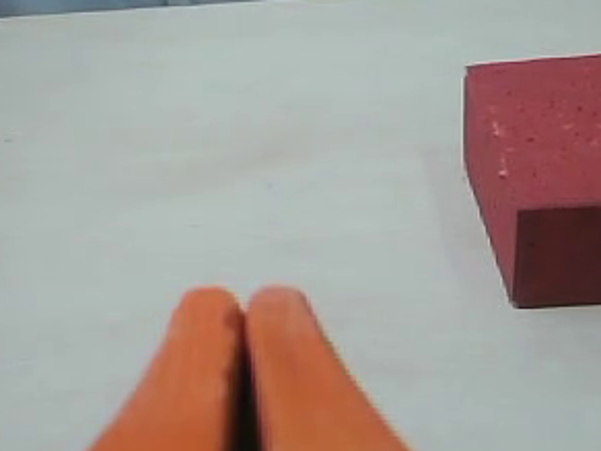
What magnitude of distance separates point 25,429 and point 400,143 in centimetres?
24.2

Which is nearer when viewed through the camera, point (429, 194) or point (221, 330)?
point (221, 330)

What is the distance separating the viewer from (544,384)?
0.391 meters

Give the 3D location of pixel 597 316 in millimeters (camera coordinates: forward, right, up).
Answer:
(418, 116, -34)

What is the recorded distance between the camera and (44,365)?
16.29 inches

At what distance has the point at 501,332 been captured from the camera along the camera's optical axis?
414 millimetres

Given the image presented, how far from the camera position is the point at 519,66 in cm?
47.7

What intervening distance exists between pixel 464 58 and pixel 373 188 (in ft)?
0.475

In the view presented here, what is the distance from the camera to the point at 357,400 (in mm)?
93

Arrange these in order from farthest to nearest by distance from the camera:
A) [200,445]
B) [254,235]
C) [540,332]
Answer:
1. [254,235]
2. [540,332]
3. [200,445]

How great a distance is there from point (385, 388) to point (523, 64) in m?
0.176

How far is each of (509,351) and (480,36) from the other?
277 millimetres

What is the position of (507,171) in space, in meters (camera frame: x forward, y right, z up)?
(0.413, 0.083, 0.022)

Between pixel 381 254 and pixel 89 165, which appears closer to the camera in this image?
pixel 381 254

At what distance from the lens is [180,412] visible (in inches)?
3.51

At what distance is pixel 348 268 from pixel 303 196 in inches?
2.35

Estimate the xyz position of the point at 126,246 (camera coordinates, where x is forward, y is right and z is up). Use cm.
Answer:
(47.4, -8.1, -1.0)

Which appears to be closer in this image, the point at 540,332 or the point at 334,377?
the point at 334,377

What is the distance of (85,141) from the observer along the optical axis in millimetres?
554

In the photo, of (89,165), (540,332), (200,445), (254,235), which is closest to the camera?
(200,445)

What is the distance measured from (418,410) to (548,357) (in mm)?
57

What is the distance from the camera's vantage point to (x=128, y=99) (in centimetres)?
59.0

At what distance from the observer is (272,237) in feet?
1.550
